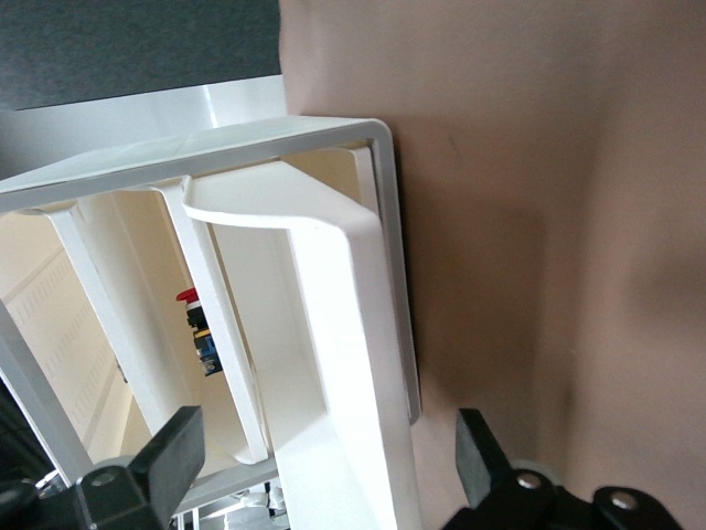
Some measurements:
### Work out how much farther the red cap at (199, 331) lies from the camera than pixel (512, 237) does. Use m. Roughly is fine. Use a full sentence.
Relative to pixel (512, 237), the red cap at (199, 331) is further back by 0.16 meters.

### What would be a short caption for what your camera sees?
Gripper near a white drawer unit

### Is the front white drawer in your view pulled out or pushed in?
Pulled out

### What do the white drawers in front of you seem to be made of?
Plastic

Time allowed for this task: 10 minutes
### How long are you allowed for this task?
10 minutes

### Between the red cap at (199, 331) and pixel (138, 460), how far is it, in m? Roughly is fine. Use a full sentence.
The segment joining pixel (138, 460) and the red cap at (199, 331) has a length of 0.25 meters.

